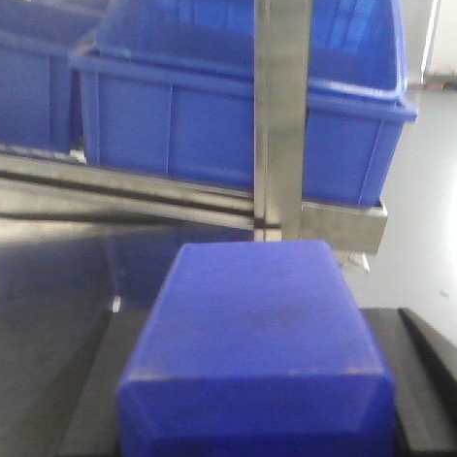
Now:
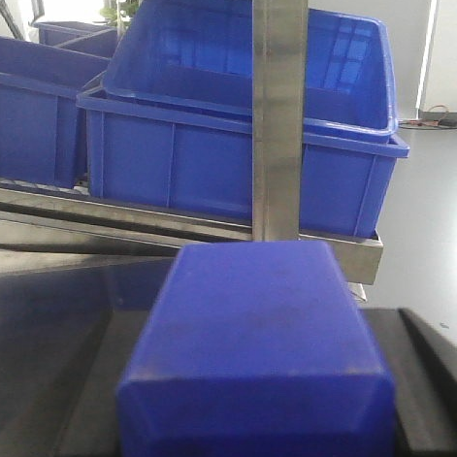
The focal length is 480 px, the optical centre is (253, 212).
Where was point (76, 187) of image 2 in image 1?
[72, 152]
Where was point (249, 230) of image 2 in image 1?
[251, 199]
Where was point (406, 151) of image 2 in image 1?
[414, 115]
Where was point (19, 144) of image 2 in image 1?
[12, 107]
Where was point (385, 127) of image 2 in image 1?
[393, 89]
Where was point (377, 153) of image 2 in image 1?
[385, 118]
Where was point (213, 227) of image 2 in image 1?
[214, 196]
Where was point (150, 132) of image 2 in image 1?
[148, 95]
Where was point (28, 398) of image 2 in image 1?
[26, 372]
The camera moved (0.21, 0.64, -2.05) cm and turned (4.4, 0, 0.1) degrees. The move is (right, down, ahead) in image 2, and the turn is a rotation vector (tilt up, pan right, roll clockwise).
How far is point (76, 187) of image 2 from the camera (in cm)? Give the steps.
Match in image 1: (72, 152)
Lens distortion: small
Without the rotation = (72, 152) rotated by (-4.4, 0, -0.1) degrees = (73, 189)
Parallax in x = 73 − 76 = -3 px, too small to triangulate
Depth ≈ 83.4 cm
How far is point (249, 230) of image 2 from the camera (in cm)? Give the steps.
Match in image 1: (251, 199)
Lens distortion: small
Without the rotation = (251, 199) rotated by (-4.4, 0, -0.1) degrees = (251, 236)
Parallax in y = 236 − 230 = 6 px, too small to triangulate
Depth ≈ 72.3 cm
